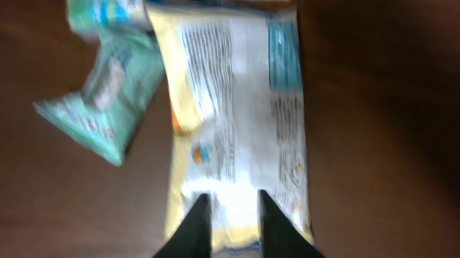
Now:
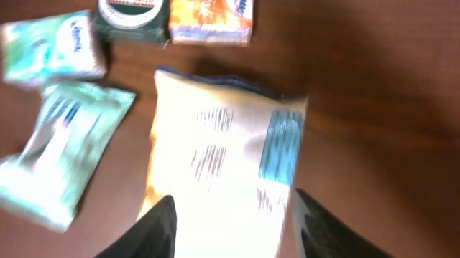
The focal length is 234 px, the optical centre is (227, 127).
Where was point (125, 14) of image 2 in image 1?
out of view
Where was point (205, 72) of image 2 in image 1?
hidden
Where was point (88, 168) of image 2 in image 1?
[137, 113]
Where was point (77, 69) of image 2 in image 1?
[131, 18]
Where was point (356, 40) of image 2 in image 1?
out of view
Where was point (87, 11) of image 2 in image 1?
out of view
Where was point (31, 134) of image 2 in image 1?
[88, 81]
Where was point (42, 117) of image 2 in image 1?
[103, 60]
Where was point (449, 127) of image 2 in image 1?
out of view
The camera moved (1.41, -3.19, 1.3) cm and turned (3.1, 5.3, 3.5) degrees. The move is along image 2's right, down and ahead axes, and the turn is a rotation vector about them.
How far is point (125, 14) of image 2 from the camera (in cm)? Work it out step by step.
In image 1: out of view, so can't triangulate
Depth ≈ 20.3 cm
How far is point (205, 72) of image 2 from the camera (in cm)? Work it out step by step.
In image 1: hidden, so can't triangulate
Depth ≈ 22.4 cm
